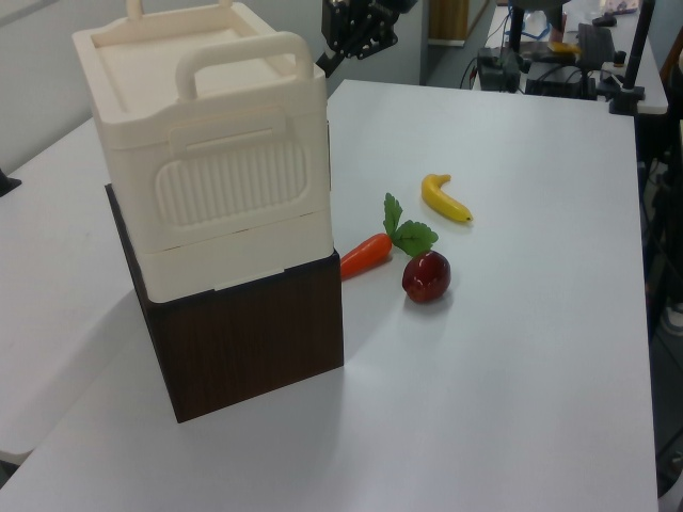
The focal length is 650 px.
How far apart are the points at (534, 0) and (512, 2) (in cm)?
2.6
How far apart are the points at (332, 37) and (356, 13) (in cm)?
4.2
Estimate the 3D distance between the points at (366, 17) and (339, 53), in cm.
6.3
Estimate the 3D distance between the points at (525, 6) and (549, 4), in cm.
2.4
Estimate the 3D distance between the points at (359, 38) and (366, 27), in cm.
1.8
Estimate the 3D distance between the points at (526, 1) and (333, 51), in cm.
25.5
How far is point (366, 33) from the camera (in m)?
0.82
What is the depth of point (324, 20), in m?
0.81
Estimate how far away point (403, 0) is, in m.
0.77
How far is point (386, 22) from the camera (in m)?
0.83
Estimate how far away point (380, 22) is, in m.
0.81
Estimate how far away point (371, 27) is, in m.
0.82
